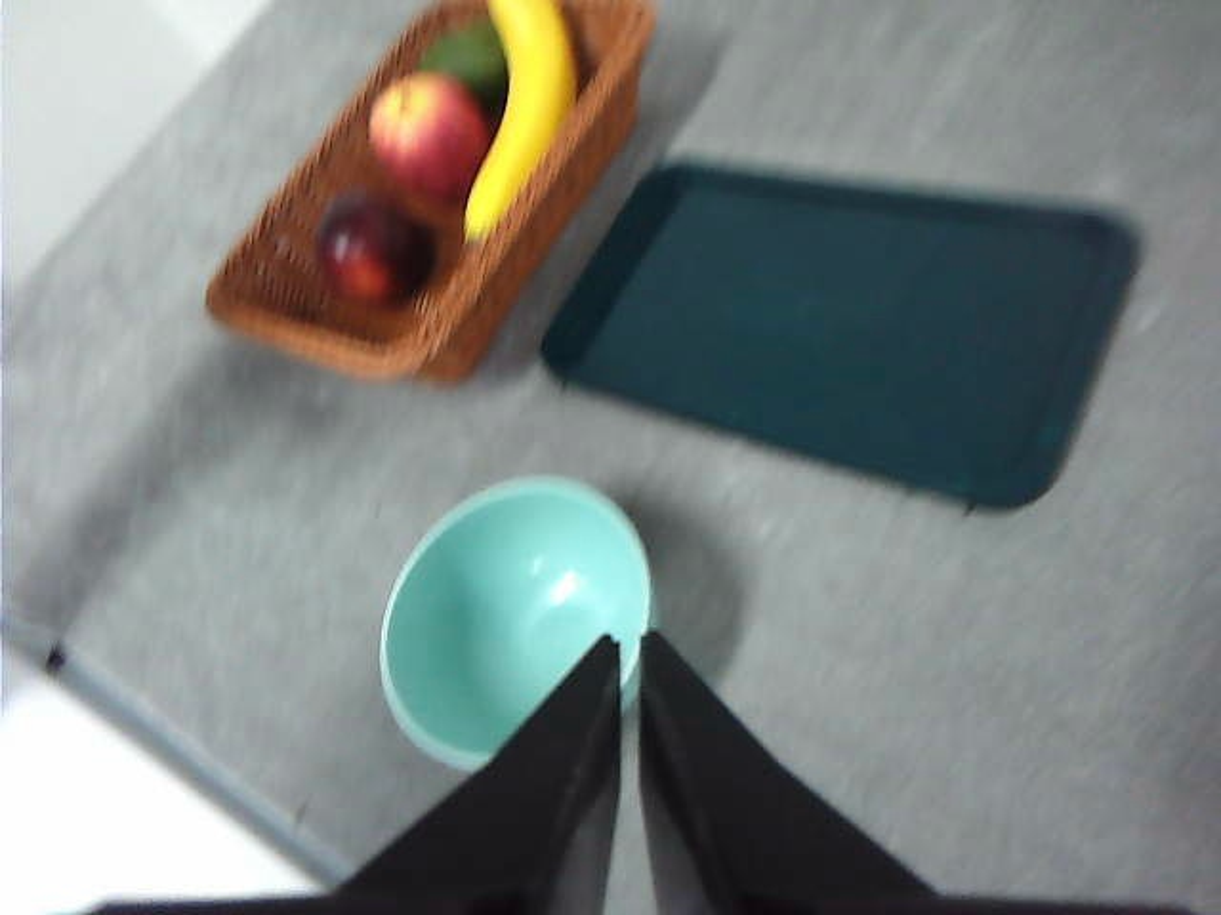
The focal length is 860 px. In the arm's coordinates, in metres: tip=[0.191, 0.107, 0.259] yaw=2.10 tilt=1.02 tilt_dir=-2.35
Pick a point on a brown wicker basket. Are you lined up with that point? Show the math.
Brown wicker basket: pixel (430, 330)
Going straight down, the gripper lands at: (879, 888)
Offset right in the image ~ -0.173 m
Offset up in the image ~ 0.253 m
Image right, in the arm's axes = (cos(yaw), sin(yaw)) = (cos(2.10), sin(2.10)) = (-0.505, 0.863)
Image up, in the arm's axes = (-sin(yaw), cos(yaw)) = (-0.863, -0.505)
Move = offset right * image right + offset up * image up = -0.173 * (-0.505, 0.863) + 0.253 * (-0.863, -0.505) = (-0.131, -0.277) m
New position = tip + move = (0.191, 0.107) + (-0.131, -0.277) = (0.060, -0.170) m
Distance to move = sqrt((-0.131)**2 + (-0.277)**2) = 0.306 m
Lined up (within 0.02 m)? 0.306 >= 0.02, so no
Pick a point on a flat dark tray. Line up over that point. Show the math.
Flat dark tray: pixel (849, 325)
Going straight down, the gripper lands at: (879, 888)
Offset right in the image ~ 0.027 m, ignoring height (the point only appears left of the landing spot because of the viewpoint)
Offset up in the image ~ 0.244 m
Image right, in the arm's axes = (cos(yaw), sin(yaw)) = (cos(2.10), sin(2.10)) = (-0.505, 0.863)
Image up, in the arm's axes = (-sin(yaw), cos(yaw)) = (-0.863, -0.505)
Move = offset right * image right + offset up * image up = 0.027 * (-0.505, 0.863) + 0.244 * (-0.863, -0.505) = (-0.224, -0.100) m
New position = tip + move = (0.191, 0.107) + (-0.224, -0.100) = (-0.033, 0.007) m
Distance to move = sqrt((-0.224)**2 + (-0.100)**2) = 0.245 m
Already lined up (within 0.02 m)? 0.245 >= 0.02, so no
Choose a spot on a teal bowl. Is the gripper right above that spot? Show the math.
Teal bowl: pixel (512, 614)
Going straight down, the gripper lands at: (879, 888)
Offset right in the image ~ -0.144 m
Offset up in the image ~ 0.116 m
Image right, in the arm's axes = (cos(yaw), sin(yaw)) = (cos(2.10), sin(2.10)) = (-0.505, 0.863)
Image up, in the arm's axes = (-sin(yaw), cos(yaw)) = (-0.863, -0.505)
Move = offset right * image right + offset up * image up = -0.144 * (-0.505, 0.863) + 0.116 * (-0.863, -0.505) = (-0.027, -0.183) m
New position = tip + move = (0.191, 0.107) + (-0.027, -0.183) = (0.164, -0.076) m
Distance to move = sqrt((-0.027)**2 + (-0.183)**2) = 0.185 m
Lined up (within 0.02 m)? 0.185 >= 0.02, so no
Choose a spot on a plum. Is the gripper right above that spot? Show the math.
Plum: pixel (372, 250)
Going straight down, the gripper lands at: (879, 888)
Offset right in the image ~ -0.223 m
Offset up in the image ~ 0.330 m
Image right, in the arm's axes = (cos(yaw), sin(yaw)) = (cos(2.10), sin(2.10)) = (-0.505, 0.863)
Image up, in the arm's axes = (-sin(yaw), cos(yaw)) = (-0.863, -0.505)
Move = offset right * image right + offset up * image up = -0.223 * (-0.505, 0.863) + 0.330 * (-0.863, -0.505) = (-0.172, -0.359) m
New position = tip + move = (0.191, 0.107) + (-0.172, -0.359) = (0.019, -0.252) m
Distance to move = sqrt((-0.172)**2 + (-0.359)**2) = 0.398 m
Lined up (within 0.02 m)? 0.398 >= 0.02, so no
